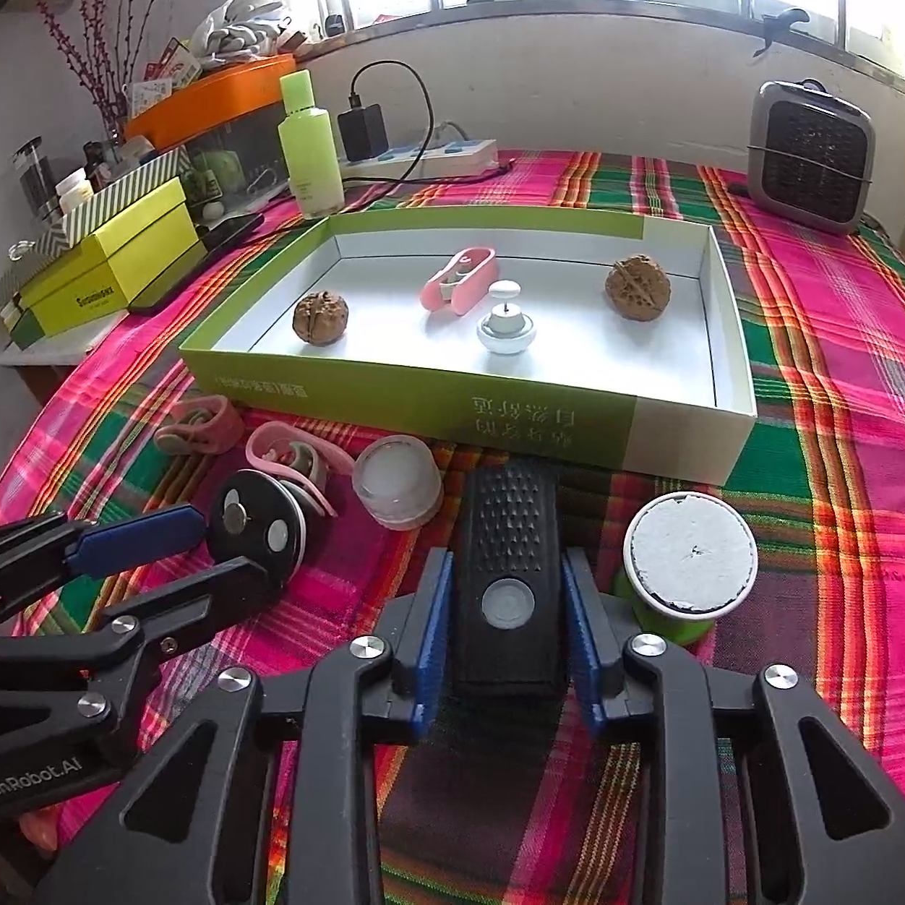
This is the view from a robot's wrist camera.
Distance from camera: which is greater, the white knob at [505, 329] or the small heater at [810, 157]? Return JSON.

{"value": "small heater"}

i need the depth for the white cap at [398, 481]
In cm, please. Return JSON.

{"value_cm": 13.3}

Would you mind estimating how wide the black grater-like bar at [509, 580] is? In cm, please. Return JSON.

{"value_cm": 2.6}

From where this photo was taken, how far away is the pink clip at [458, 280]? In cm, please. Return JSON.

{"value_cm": 22.1}

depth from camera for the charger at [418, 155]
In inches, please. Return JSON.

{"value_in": 14.6}

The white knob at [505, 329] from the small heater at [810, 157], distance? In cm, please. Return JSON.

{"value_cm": 33.3}

